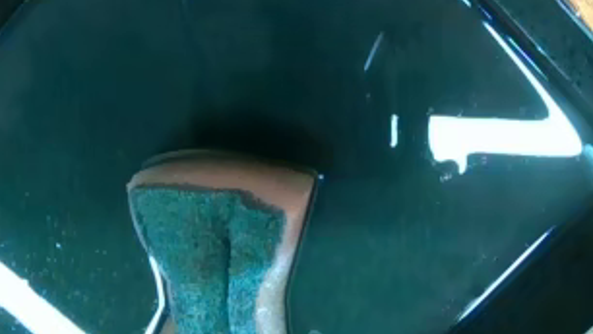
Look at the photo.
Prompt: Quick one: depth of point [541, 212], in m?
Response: 0.201 meters

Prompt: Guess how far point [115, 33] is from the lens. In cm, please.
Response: 19.3 centimeters

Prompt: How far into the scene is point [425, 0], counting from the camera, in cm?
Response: 18.7 centimeters

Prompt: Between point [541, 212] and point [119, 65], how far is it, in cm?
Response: 14.1 centimeters

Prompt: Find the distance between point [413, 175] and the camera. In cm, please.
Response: 20.0 centimeters

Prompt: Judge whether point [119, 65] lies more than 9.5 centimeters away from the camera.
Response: yep

